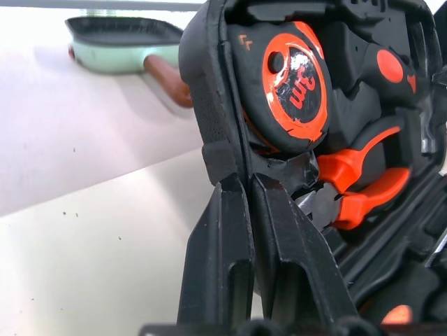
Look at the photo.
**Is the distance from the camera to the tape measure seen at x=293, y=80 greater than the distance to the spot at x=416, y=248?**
No.

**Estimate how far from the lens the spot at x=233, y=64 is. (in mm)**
97 mm.

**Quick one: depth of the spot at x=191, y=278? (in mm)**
61 mm.

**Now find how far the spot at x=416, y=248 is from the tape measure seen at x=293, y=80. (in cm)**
12.0 cm.

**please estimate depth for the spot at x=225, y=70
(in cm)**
9.3 cm.

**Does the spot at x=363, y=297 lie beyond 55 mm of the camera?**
Yes.

